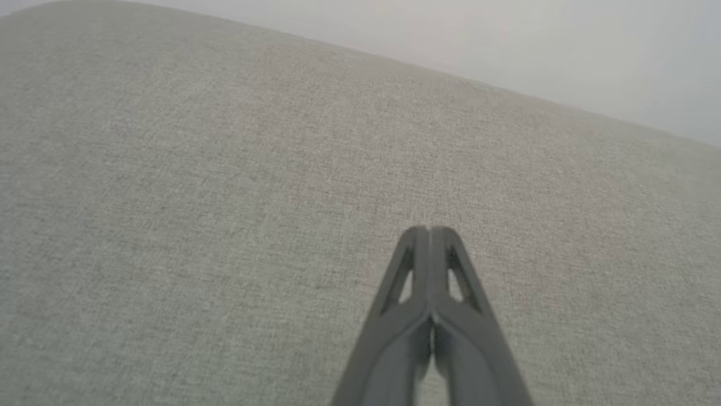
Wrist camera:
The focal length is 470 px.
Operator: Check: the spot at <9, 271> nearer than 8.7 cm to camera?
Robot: No
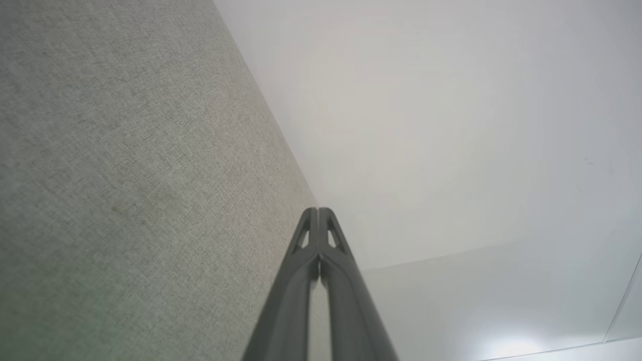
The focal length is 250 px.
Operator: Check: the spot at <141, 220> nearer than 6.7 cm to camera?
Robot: No
